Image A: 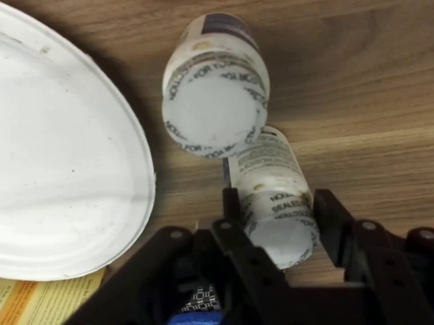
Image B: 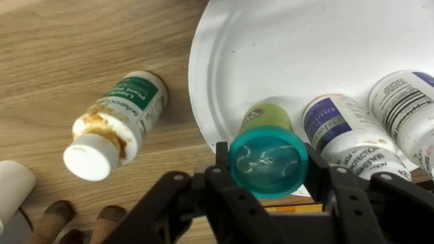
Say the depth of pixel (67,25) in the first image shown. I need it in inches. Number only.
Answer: 7.4
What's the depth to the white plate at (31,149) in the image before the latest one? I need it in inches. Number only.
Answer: 9.1
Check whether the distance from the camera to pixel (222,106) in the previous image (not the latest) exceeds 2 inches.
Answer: yes
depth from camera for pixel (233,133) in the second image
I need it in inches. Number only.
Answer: 8.8
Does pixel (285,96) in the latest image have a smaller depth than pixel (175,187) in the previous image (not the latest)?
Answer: yes
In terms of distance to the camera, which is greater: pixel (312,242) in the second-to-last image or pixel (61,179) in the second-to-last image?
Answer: pixel (61,179) in the second-to-last image
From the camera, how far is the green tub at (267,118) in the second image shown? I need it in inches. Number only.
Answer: 6.3
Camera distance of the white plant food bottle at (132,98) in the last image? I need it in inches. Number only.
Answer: 6.6
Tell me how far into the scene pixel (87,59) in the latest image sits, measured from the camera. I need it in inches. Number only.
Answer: 8.2
